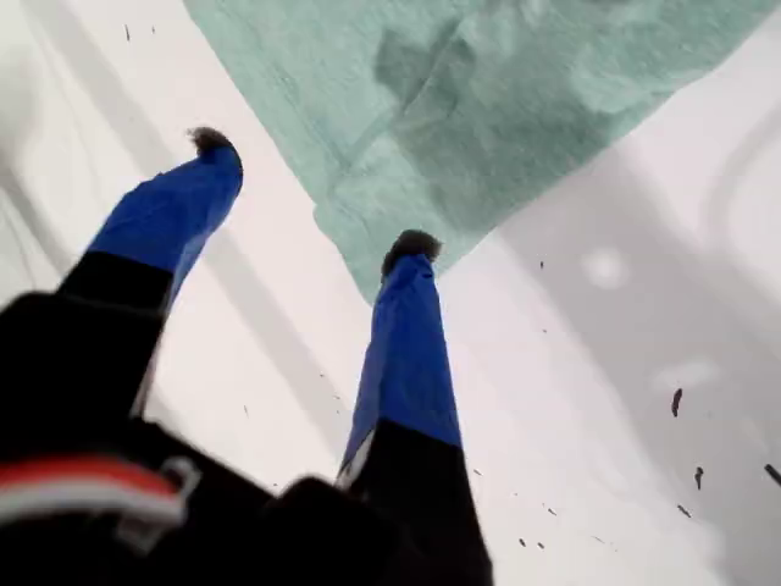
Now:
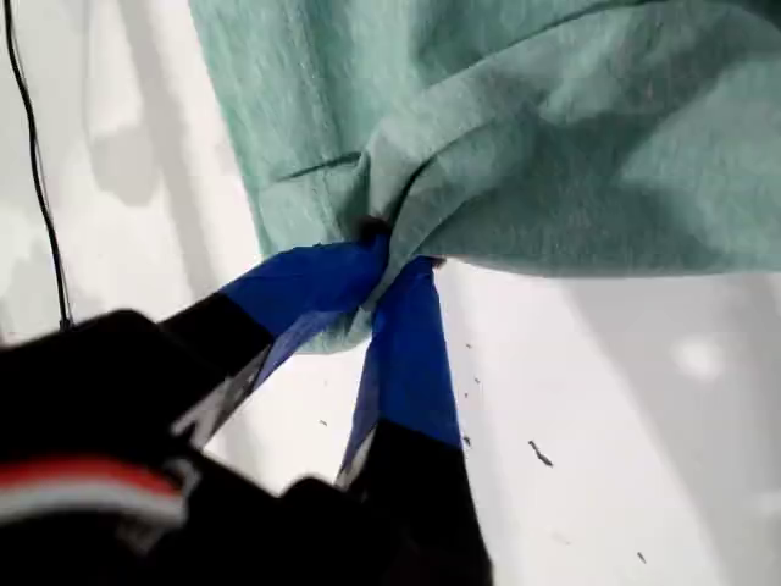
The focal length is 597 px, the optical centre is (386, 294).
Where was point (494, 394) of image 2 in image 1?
[322, 371]
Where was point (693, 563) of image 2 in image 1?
[482, 426]
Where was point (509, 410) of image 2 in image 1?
[335, 378]
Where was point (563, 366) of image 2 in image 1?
[341, 326]
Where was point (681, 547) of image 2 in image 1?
[469, 418]
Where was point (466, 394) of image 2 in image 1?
[309, 381]
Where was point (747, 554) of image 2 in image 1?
[500, 400]
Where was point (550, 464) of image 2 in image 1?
hidden
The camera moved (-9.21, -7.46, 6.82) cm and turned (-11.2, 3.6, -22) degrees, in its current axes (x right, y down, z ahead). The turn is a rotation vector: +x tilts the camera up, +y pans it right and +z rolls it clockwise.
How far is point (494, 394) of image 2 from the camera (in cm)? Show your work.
Match in image 1: (322, 371)
Lens distortion: small
Without the rotation = (322, 371) rotated by (11.2, -3.6, 22) degrees = (283, 220)
Disparity in x = 283 − 494 = -211 px
Pixels from centre = 283 − 386 = -103 px
Depth = (focal length × move right − pixels from centre × move ahead) / disparity = (597 × (-9.21) − (-103) × 6.82) / (-211) = (-5498.37 − (-702.46)) / (-211) = -4795.91 / (-211) = 22.7 cm
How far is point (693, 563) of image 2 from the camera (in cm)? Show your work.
Match in image 1: (482, 426)
Lens distortion: small
Without the rotation = (482, 426) rotated by (11.2, -3.6, 22) degrees = (410, 328)
Disparity in x = 410 − 693 = -283 px
Pixels from centre = 410 − 386 = 24 px
Depth = (focal length × move right − pixels from centre × move ahead) / disparity = (597 × (-9.21) − 24 × 6.82) / (-283) = (-5498.37 − 163.68) / (-283) = -5662.05 / (-283) = 20.0 cm
